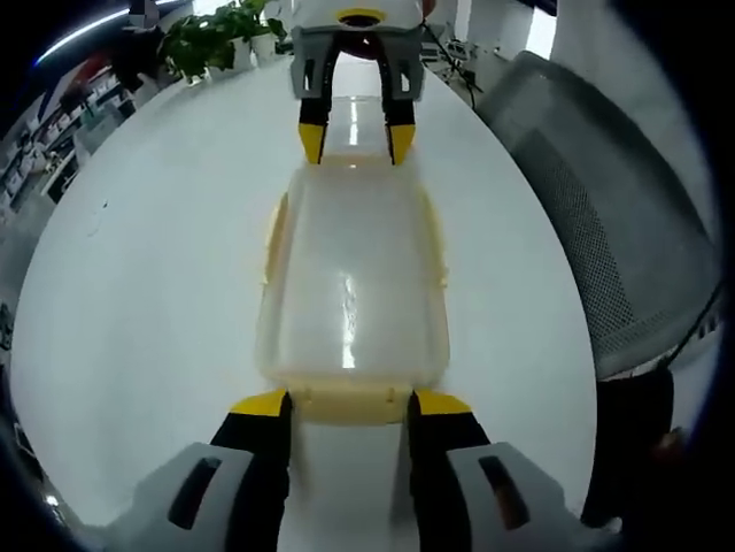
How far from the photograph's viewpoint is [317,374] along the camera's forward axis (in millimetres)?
122

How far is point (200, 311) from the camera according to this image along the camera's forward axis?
14.3 cm

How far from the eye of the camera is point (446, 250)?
168mm

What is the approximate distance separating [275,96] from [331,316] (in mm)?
403

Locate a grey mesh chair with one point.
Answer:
[620, 217]

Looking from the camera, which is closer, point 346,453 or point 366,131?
point 346,453

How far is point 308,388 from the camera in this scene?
0.375 ft

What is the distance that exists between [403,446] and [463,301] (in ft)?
0.320

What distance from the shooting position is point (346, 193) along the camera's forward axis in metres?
0.186

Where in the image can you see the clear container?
(350, 288)

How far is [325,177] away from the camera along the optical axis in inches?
7.68

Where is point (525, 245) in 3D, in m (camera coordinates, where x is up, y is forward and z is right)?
(0.029, 0.174, 0.141)

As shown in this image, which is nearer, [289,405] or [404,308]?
[289,405]

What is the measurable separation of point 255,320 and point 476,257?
15.9 cm

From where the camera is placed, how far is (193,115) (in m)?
0.316

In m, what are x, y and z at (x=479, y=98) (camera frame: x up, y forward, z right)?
(0.311, 0.296, 0.202)

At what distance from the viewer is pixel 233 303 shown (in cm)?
14.7

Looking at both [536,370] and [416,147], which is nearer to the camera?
[536,370]

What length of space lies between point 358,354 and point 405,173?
6.35 inches

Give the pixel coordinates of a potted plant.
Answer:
[218,35]
